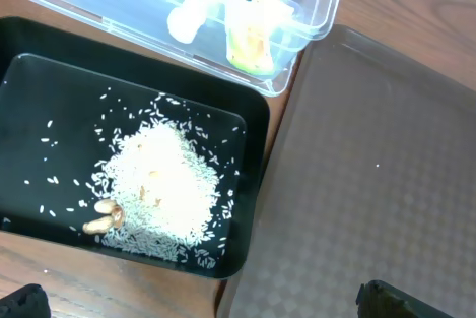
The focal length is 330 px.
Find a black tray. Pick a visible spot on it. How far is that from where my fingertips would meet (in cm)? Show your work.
Where the fingertips would meet: at (198, 300), depth ~ 9.5 cm
Black tray: at (42, 71), depth ~ 32.8 cm
Forward = object depth - fingertip depth = 32.8 - 9.5 = 23.3 cm
Right of the fingertips ~ -15.8 cm
Down from the fingertips ~ -14.5 cm
Straight-line distance = sqrt(forward**2 + right**2 + down**2) = sqrt(23.3**2 + (-15.8)**2 + (-14.5)**2) = 31.7 cm
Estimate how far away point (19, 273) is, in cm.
28.3
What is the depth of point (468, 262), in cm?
37.3
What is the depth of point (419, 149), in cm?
40.0
